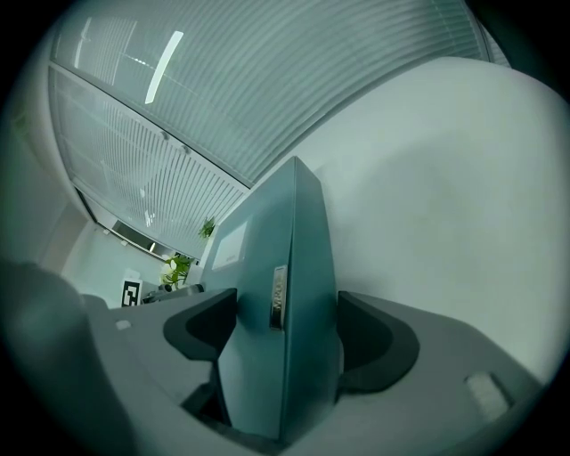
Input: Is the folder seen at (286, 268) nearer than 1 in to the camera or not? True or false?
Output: False.
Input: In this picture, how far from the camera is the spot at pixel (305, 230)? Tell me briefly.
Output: The distance from the camera to the spot at pixel (305, 230) is 10 cm.
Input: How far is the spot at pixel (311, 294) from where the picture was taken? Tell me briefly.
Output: In camera coordinates, the spot at pixel (311, 294) has a depth of 8 cm.
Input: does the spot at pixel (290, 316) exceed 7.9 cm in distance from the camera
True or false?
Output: False.
